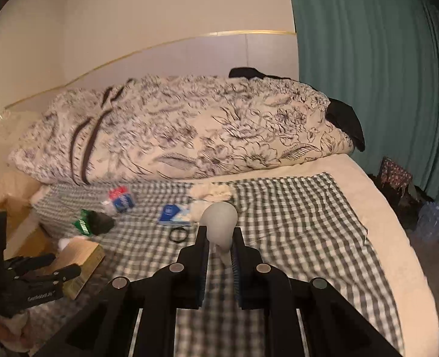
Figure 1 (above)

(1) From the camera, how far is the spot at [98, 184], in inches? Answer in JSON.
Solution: {"result_in": 21.0}
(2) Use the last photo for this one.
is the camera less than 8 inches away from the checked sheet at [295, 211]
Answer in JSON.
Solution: {"result": false}
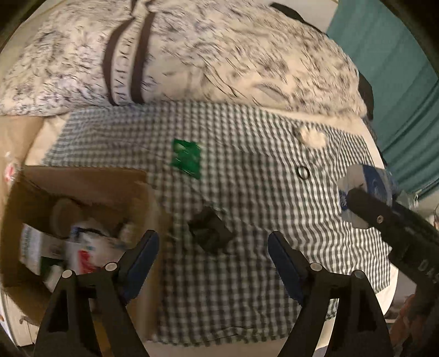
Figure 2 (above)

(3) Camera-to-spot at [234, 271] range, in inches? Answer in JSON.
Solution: {"result_in": 10.3}
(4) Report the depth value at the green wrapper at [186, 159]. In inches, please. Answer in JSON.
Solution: {"result_in": 13.1}
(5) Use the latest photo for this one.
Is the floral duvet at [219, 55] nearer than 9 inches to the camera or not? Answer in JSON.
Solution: {"result": false}
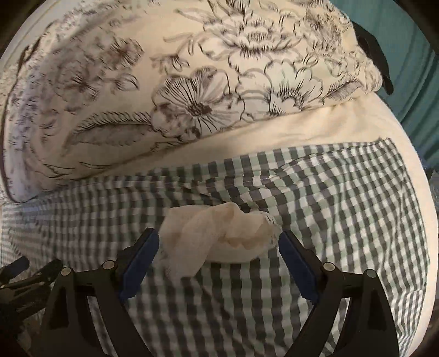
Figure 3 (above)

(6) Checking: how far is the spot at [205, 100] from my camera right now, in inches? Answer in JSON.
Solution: {"result_in": 6.5}
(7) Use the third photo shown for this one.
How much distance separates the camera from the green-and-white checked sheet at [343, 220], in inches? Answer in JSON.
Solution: {"result_in": 5.6}
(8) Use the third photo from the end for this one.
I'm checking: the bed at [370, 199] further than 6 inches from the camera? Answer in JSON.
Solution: {"result": true}
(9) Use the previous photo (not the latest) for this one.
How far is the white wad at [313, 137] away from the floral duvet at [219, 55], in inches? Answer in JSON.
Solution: {"result_in": 12.5}
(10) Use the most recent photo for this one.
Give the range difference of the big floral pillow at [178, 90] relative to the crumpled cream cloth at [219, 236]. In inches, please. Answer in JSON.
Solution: {"result_in": 1.3}
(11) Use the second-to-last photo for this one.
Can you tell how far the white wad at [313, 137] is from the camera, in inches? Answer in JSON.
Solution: {"result_in": 14.4}
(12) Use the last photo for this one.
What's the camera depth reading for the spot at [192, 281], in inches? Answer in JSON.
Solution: {"result_in": 5.5}
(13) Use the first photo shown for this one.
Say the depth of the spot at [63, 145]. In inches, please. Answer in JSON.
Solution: {"result_in": 22.1}
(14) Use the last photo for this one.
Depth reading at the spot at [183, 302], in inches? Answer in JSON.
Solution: {"result_in": 5.1}
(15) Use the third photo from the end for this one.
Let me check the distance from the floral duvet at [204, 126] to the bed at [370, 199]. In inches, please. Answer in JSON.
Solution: {"result_in": 19.7}
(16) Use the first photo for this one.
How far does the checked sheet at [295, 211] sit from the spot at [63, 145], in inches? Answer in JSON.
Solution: {"result_in": 33.6}
